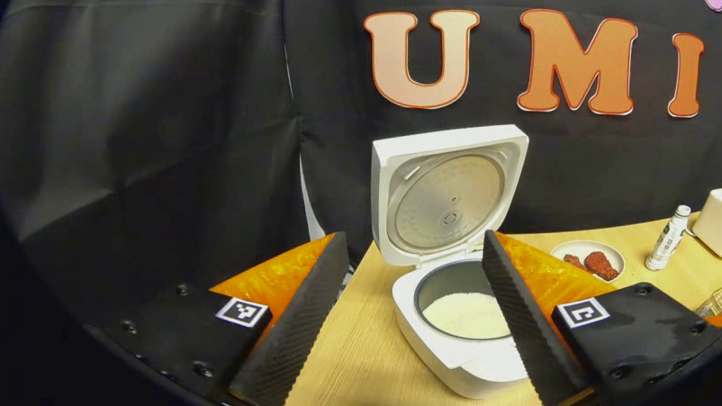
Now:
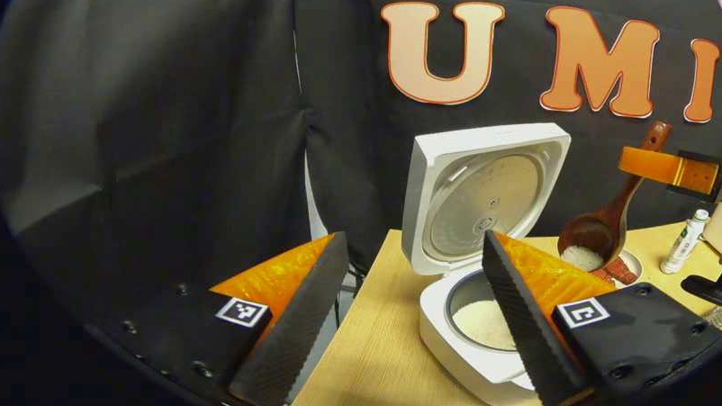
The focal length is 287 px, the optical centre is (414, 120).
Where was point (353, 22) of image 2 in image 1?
[339, 34]
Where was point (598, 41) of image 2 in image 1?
[573, 42]
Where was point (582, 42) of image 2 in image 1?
[557, 43]
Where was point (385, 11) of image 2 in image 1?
[367, 22]
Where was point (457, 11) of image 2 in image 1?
[434, 19]
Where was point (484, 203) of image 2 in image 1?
[445, 199]
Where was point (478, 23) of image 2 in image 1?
[454, 30]
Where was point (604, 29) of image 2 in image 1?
[580, 29]
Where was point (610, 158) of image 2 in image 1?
[591, 156]
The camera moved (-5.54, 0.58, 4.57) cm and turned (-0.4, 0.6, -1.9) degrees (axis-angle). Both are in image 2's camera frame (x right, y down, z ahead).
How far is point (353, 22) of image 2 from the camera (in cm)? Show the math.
In image 1: (339, 34)
Lens distortion: too large to triangulate
Depth ≈ 81.1 cm
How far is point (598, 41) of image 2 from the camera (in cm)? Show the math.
In image 1: (573, 42)
Lens distortion: too large to triangulate
Depth ≈ 64.0 cm
